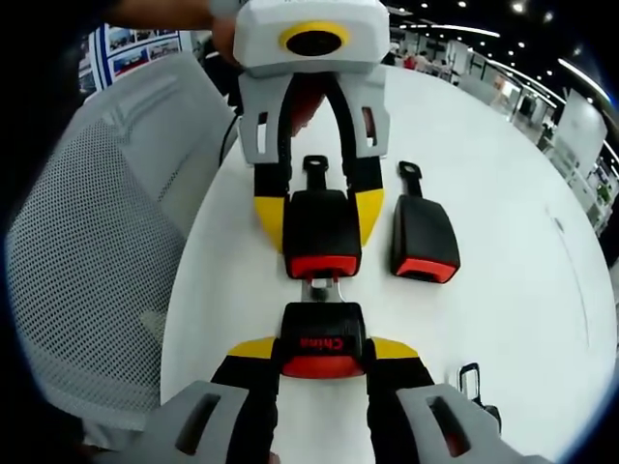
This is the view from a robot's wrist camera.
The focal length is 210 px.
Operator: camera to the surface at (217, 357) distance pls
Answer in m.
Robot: about 0.121 metres
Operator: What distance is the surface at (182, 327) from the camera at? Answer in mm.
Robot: about 131 millimetres
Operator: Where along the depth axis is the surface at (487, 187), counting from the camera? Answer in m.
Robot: about 0.231 metres
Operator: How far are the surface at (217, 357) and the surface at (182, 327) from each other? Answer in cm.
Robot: about 4.1 centimetres
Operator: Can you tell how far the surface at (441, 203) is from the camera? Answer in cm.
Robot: about 20.4 centimetres
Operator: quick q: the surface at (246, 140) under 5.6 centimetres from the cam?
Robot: no
